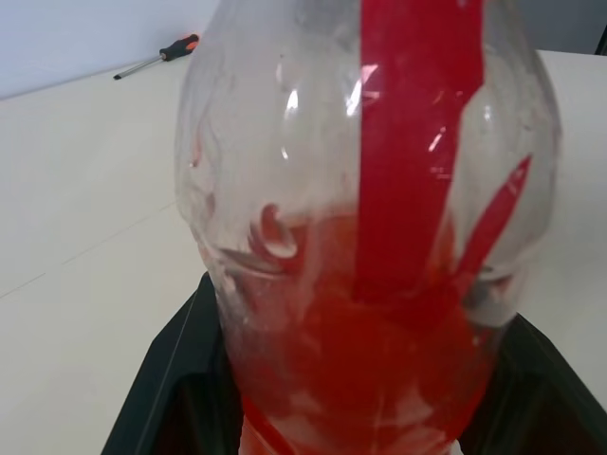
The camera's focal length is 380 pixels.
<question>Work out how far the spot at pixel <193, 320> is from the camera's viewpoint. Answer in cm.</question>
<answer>Maybe 7.0cm.</answer>
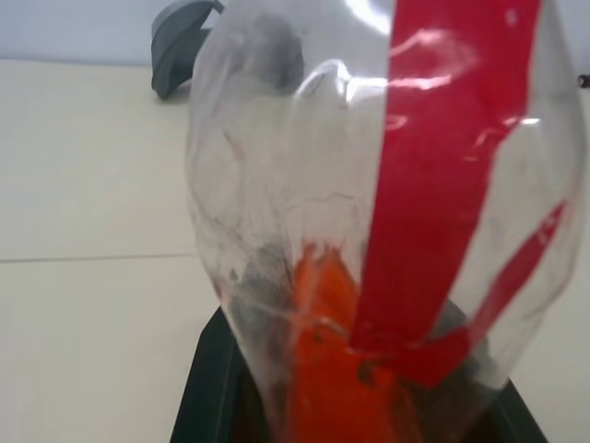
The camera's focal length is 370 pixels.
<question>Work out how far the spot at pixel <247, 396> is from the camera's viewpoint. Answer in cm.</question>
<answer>Maybe 5.8cm.</answer>
